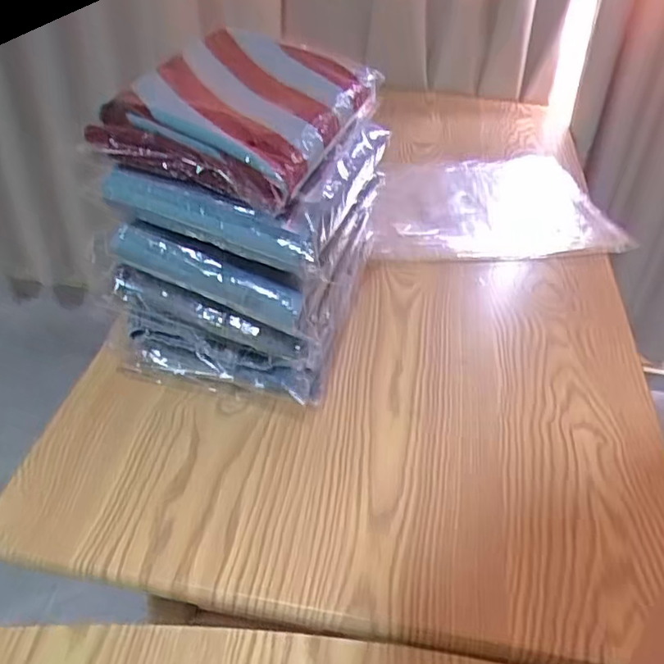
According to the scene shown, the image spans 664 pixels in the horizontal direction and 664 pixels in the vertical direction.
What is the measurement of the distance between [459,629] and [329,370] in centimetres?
29.0

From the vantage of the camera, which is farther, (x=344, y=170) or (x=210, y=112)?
(x=344, y=170)

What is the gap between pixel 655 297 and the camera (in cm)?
162.6

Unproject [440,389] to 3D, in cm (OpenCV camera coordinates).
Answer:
(11.5, 6.1, 68.1)

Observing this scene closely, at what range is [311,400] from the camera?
647 millimetres

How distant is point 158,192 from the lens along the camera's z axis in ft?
1.660

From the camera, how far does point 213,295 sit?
1.826 feet

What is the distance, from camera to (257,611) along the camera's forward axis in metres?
0.497

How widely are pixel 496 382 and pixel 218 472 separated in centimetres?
31.0

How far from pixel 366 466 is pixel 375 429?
4.8 cm

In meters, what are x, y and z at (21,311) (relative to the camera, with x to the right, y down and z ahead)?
(-0.913, -0.059, 1.899)

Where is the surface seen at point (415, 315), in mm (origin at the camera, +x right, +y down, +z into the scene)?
(99, -20, 769)

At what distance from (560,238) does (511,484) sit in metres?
0.512

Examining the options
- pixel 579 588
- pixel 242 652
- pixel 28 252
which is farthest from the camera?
pixel 28 252

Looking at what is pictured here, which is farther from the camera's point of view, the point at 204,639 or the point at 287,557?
the point at 287,557

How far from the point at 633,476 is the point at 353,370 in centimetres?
28.8

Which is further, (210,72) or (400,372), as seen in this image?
(400,372)

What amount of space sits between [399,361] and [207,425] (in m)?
0.218

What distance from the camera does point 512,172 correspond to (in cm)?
111.5

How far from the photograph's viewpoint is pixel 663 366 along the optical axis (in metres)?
1.781

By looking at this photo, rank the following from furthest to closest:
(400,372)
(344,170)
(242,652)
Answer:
1. (400,372)
2. (344,170)
3. (242,652)

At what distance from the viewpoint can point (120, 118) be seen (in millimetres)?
512

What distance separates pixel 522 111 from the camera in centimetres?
135.3
